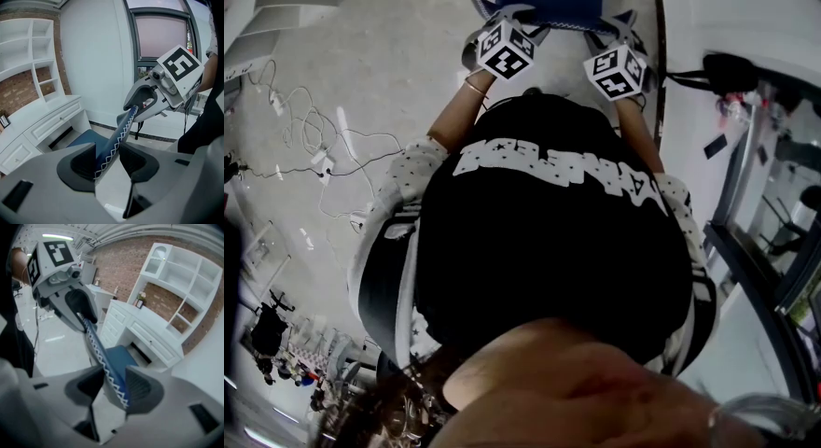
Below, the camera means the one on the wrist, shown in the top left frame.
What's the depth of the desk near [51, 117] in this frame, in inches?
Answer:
About 15.8in.
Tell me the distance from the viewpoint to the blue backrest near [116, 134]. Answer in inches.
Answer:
4.2in, roughly.
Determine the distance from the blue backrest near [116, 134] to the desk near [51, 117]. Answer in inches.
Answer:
Somewhere around 22.3in.
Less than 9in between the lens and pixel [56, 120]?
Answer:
No
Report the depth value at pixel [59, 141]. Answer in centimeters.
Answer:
Roughly 98.5cm from the viewpoint.
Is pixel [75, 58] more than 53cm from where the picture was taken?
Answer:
Yes
